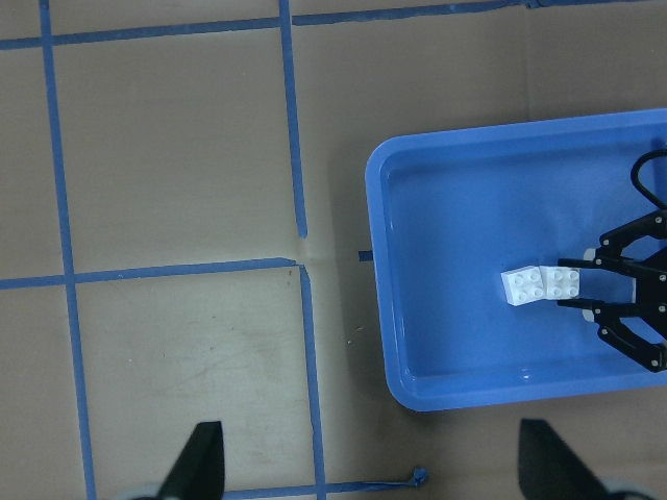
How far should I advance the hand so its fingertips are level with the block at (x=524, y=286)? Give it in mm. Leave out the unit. 314
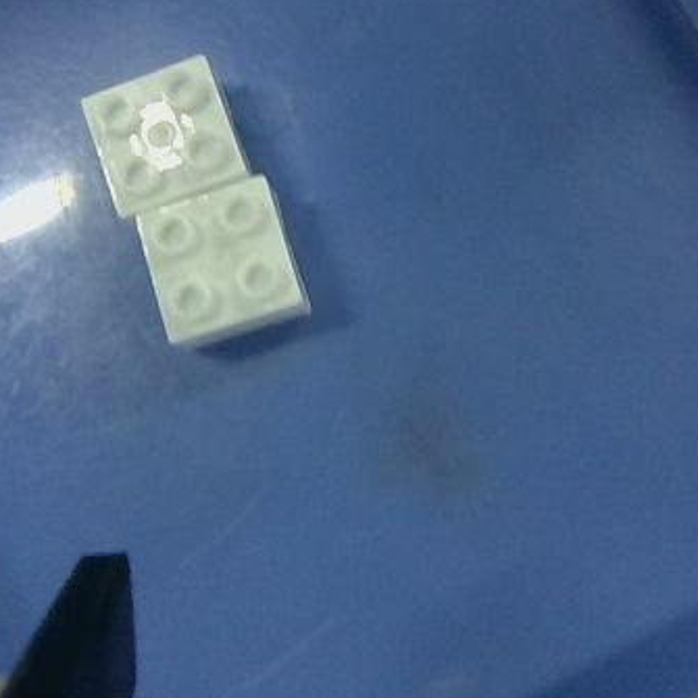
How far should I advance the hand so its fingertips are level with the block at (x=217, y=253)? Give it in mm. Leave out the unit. 69
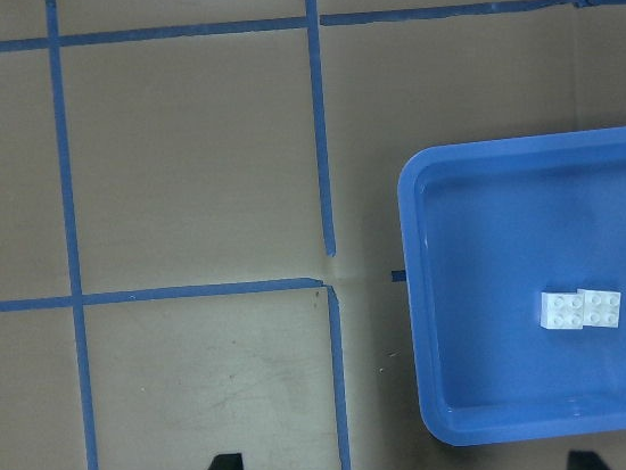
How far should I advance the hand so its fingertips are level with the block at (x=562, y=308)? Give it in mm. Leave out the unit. 316
